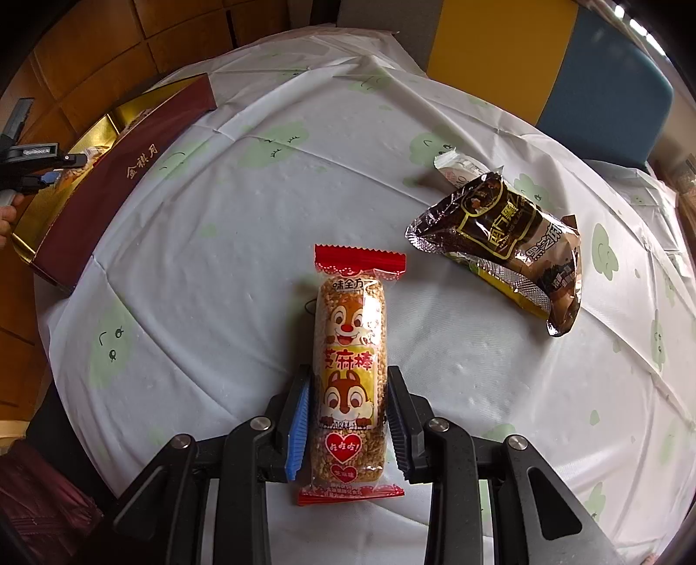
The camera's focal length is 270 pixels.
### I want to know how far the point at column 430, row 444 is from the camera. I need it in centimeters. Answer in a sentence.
In this image, the depth of the point at column 430, row 444 is roughly 7.2 centimeters.

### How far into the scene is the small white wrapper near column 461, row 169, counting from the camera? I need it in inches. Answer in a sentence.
Seen from the camera, the small white wrapper near column 461, row 169 lies at a depth of 6.3 inches.

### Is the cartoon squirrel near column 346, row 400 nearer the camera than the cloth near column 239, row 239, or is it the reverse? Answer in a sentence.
Looking at the cartoon squirrel near column 346, row 400 and the cloth near column 239, row 239, the camera sits closer to the cartoon squirrel.

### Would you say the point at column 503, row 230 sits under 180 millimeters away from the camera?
yes

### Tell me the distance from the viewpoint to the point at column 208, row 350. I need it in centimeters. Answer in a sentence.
Seen from the camera, the point at column 208, row 350 lies at a depth of 12.5 centimeters.

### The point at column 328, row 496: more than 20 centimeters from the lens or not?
no

